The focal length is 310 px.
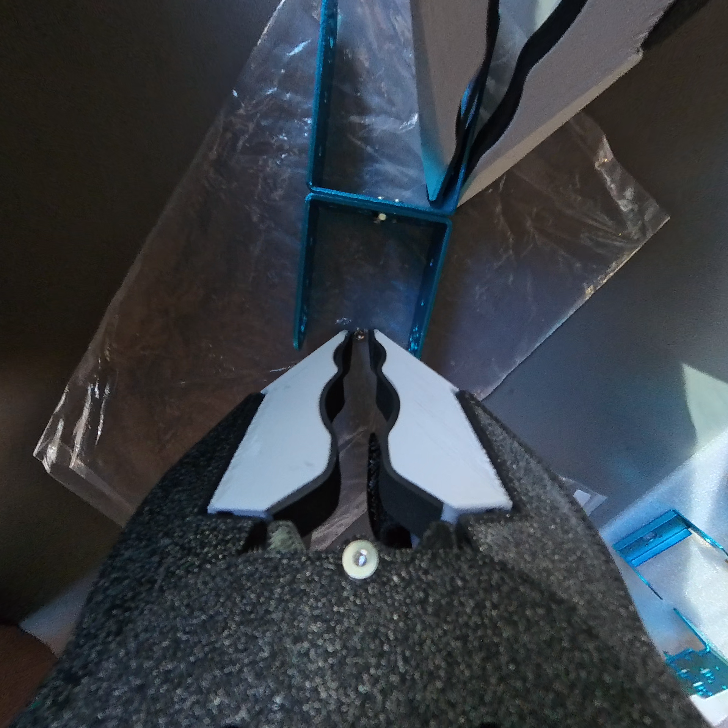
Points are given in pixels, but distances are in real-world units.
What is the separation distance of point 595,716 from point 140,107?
0.681 ft

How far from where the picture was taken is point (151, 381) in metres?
0.162

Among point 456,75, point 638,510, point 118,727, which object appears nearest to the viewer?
point 118,727

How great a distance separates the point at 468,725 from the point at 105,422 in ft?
0.675

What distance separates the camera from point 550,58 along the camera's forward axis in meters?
0.080

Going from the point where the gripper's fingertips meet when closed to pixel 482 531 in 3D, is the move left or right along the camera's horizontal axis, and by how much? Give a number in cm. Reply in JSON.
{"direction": "right", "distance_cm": 2.4}

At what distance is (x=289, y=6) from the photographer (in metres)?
0.114

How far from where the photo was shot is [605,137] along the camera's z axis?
5.05 inches

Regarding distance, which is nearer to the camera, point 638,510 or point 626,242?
point 626,242

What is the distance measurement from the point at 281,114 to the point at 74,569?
300 mm

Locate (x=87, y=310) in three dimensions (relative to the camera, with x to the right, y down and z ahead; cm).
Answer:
(-13.6, -2.6, 15.0)

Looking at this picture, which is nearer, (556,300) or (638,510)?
(556,300)

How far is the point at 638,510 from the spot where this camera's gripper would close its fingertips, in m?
0.206

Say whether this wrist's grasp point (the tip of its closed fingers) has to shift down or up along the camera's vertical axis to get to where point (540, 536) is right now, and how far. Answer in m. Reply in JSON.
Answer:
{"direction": "down", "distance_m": 0.048}

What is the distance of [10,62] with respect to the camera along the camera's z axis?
0.118 metres

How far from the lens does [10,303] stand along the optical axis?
0.486ft

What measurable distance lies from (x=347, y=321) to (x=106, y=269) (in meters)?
0.116

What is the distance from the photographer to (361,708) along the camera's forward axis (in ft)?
0.123

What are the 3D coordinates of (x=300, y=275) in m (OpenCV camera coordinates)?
(-0.026, -0.037, 0.127)

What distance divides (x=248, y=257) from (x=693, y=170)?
0.199 meters

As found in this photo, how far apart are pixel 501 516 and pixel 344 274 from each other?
117 millimetres

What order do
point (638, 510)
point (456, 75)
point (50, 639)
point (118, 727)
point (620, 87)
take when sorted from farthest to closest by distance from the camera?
point (50, 639) > point (638, 510) > point (620, 87) > point (456, 75) > point (118, 727)

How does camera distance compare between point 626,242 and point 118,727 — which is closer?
point 118,727

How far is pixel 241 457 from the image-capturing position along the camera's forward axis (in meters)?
0.074

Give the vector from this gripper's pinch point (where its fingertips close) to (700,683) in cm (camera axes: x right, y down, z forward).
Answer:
(22.5, 22.7, 5.1)

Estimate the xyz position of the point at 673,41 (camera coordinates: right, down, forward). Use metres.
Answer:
(0.119, -0.124, 0.118)

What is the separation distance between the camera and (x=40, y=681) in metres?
0.215
